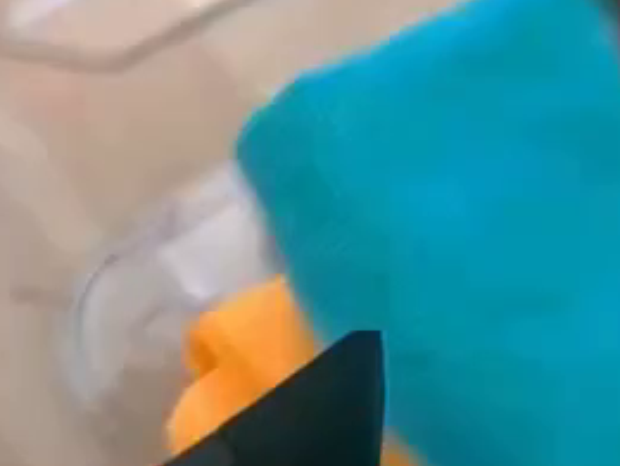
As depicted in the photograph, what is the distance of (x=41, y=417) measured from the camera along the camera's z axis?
0.19 m

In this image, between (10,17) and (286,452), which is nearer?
(286,452)

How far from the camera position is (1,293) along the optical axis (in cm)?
19.8

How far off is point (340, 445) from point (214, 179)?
12.8 cm

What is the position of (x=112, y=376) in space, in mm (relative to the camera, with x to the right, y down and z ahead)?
(-45, 34, 196)

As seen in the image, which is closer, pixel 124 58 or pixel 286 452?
pixel 286 452

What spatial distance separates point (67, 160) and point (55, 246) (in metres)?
0.02

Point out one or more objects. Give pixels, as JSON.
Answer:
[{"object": "turquoise towel", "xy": [490, 269]}]

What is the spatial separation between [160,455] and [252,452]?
12.8 centimetres

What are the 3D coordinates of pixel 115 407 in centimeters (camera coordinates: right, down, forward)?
(-4.5, 4.1, 19.5)

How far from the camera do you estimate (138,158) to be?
0.667ft

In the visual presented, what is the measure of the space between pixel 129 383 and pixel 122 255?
0.03 meters

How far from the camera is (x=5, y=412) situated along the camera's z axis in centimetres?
19.4

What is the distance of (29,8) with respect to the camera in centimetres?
20.8

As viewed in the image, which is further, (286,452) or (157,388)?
(157,388)

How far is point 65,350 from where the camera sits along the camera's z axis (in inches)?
7.74

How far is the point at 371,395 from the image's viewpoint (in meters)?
0.10

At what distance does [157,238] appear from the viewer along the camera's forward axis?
0.20m
